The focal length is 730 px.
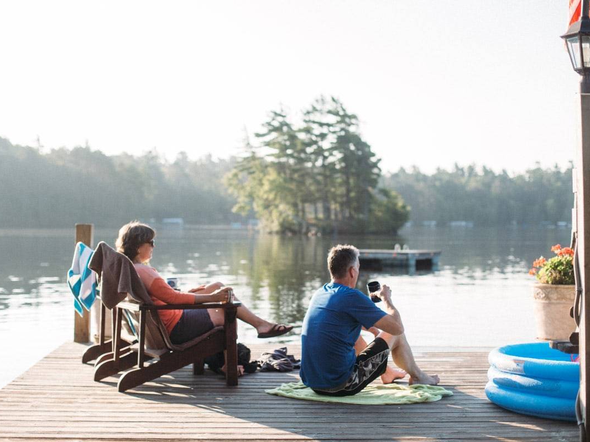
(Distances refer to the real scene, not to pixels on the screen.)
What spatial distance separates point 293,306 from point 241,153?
59.6 meters

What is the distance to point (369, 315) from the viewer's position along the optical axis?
4.53 metres

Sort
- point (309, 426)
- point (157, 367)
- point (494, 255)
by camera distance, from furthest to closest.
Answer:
point (494, 255) > point (157, 367) > point (309, 426)

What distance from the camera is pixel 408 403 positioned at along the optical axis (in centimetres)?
472

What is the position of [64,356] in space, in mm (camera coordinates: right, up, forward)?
(-2073, -1216, 6510)

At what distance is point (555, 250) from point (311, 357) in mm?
3985

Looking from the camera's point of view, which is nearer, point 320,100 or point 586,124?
point 586,124

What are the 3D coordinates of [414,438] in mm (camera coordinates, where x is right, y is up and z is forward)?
(648, -1176, 3924)

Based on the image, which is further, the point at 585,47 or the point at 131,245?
the point at 131,245

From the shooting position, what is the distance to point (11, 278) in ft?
75.1

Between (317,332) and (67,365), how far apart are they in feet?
8.49

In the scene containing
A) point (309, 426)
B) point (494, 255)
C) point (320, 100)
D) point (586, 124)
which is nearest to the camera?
point (586, 124)

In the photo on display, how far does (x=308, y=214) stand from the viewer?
237ft

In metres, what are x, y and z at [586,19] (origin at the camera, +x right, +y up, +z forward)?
(1.53, 1.06, 3.82)

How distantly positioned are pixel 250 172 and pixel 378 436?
2725 inches

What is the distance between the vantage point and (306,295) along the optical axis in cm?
1955

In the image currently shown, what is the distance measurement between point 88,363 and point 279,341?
20.6 feet

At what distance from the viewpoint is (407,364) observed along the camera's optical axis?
17.0 feet

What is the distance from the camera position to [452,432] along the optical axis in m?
4.03

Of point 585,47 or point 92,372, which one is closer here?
point 585,47

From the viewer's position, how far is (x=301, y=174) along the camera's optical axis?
6701 cm

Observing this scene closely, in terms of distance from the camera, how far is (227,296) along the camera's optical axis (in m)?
5.30

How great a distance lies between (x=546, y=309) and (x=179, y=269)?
20749mm
